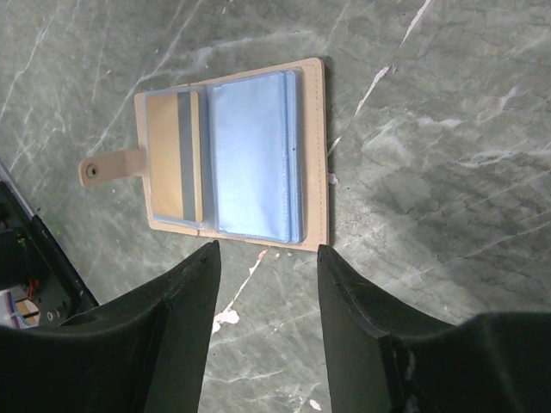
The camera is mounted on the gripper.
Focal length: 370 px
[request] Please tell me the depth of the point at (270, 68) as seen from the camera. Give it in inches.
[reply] 8.3 inches
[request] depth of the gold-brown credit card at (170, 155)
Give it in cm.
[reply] 26.1 centimeters
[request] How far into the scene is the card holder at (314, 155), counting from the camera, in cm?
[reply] 20.3 centimeters
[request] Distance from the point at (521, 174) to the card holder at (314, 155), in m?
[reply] 0.096 meters
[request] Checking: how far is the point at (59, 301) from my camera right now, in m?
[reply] 0.393 meters
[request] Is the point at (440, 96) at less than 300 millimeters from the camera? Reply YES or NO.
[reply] YES
